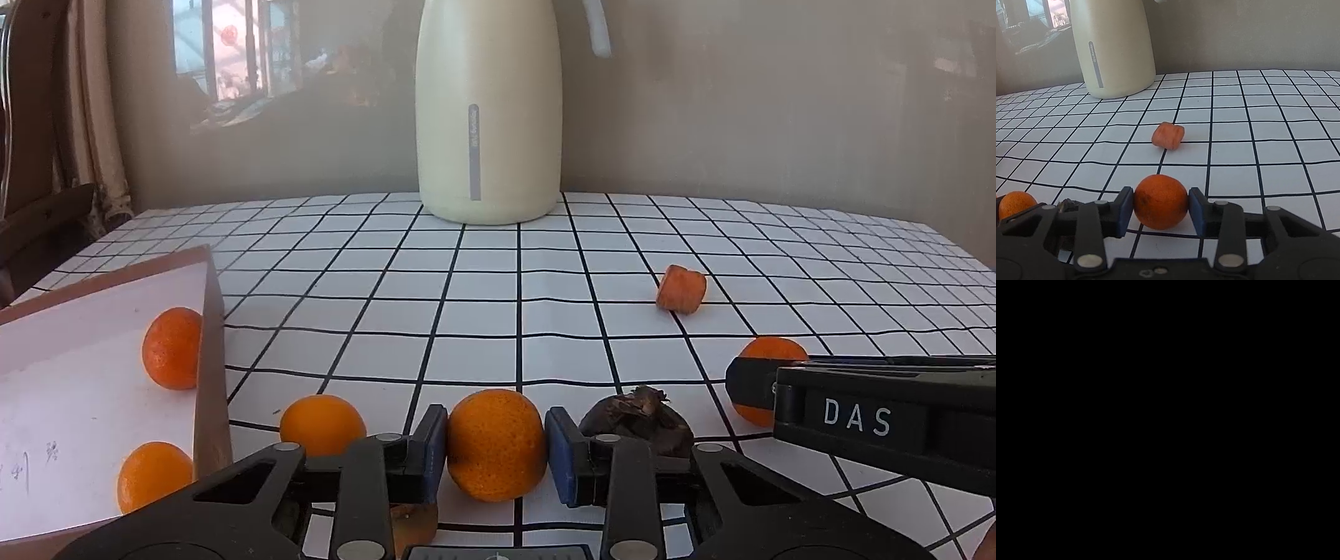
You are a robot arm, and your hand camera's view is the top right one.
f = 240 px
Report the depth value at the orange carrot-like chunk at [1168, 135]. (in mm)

Approx. 241 millimetres.

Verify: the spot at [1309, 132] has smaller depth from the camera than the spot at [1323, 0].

Yep.

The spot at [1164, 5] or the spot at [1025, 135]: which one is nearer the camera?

The spot at [1025, 135].

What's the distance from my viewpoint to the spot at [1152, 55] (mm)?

Approx. 403 millimetres.

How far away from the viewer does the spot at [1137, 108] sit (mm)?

Approx. 350 millimetres.

